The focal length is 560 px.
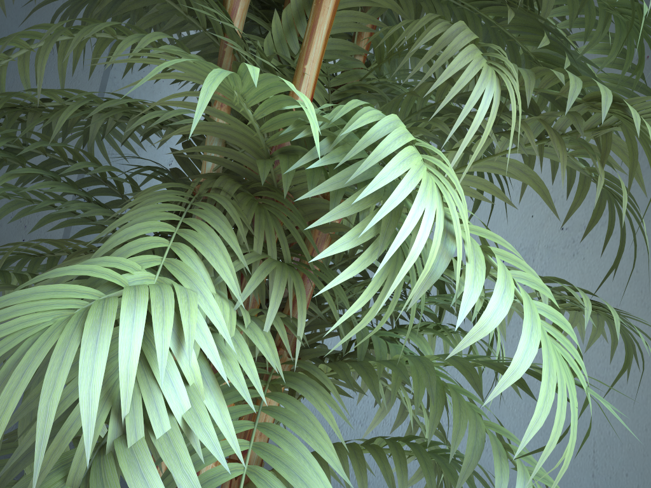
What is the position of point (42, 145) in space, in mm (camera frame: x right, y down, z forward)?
(-312, -108, 622)

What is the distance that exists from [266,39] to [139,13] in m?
0.36

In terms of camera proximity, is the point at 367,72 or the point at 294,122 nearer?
the point at 294,122

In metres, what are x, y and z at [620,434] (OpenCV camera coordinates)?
(0.73, 0.47, 1.39)

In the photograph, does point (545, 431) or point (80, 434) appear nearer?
point (80, 434)

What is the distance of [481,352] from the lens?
1.54 meters

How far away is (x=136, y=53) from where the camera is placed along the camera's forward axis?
1.23 ft

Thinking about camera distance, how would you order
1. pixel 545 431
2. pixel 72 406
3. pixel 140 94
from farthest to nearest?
1. pixel 140 94
2. pixel 545 431
3. pixel 72 406

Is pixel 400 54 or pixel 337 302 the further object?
pixel 400 54

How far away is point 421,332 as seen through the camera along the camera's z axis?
0.69m

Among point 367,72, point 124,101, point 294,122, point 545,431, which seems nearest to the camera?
point 294,122

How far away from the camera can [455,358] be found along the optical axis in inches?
18.7

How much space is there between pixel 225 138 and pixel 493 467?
1.30 meters

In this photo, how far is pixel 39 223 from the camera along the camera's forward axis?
72cm

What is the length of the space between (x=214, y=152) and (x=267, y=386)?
226 millimetres

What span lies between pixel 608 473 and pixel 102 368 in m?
1.46

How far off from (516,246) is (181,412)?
1376mm

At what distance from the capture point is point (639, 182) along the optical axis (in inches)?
21.5

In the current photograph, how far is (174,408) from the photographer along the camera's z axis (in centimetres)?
32

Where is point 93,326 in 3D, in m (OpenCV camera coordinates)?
(-0.12, 0.04, 0.30)

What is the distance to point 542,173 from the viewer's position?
1.55 m

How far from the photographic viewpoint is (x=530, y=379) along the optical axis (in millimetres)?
1487

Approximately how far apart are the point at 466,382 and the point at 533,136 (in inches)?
44.8
